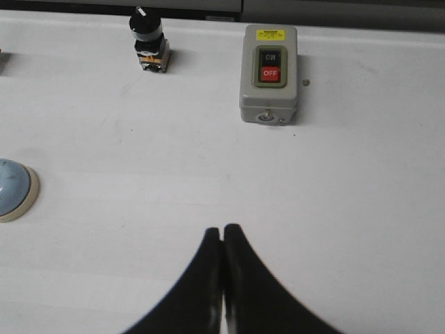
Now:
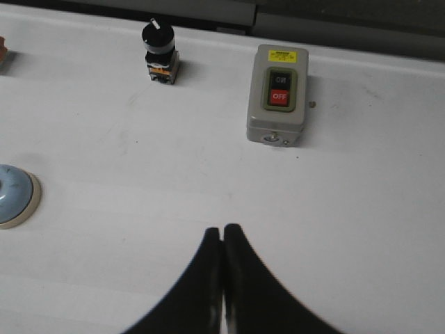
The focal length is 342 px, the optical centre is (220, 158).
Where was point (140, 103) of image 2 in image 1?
[133, 93]
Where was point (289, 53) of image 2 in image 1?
[277, 32]
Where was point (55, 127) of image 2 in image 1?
[50, 122]
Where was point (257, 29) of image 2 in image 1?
[246, 15]
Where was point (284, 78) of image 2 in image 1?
[274, 56]
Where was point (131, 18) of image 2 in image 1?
[120, 14]
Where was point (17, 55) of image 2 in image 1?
[11, 56]
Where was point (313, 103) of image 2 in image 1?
[307, 81]
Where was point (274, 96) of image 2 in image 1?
[265, 73]
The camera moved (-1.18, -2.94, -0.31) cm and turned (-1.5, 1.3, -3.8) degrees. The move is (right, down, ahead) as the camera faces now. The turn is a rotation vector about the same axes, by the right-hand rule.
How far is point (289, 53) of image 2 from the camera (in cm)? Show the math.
Same point in image 1: (277, 32)
Lens distortion: small
Corrected for the turn = (277, 32) rotated by (1.5, -1.3, 3.8) degrees = (278, 26)
Disparity in y = 26 - 53 = -27 px
Pixels from centre = 26 - 158 = -132 px
Depth = (focal length * move down - pixels from centre * move ahead) / disparity = (342 * (-2.94) - (-132) * (-0.31)) / (-27) = (-1005.48 - 40.92) / (-27) = -1046.4 / (-27) = 38.8 cm
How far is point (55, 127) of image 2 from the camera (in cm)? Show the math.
Same point in image 1: (50, 122)
Lens distortion: small
Corrected for the turn = (50, 122) rotated by (1.5, -1.3, 3.8) degrees = (43, 101)
Disparity in y = 101 - 127 = -26 px
Pixels from centre = 101 - 158 = -57 px
Depth = (focal length * move down - pixels from centre * move ahead) / disparity = (342 * (-2.94) - (-57) * (-0.31)) / (-26) = (-1005.48 - 17.67) / (-26) = -1023.15 / (-26) = 39.4 cm
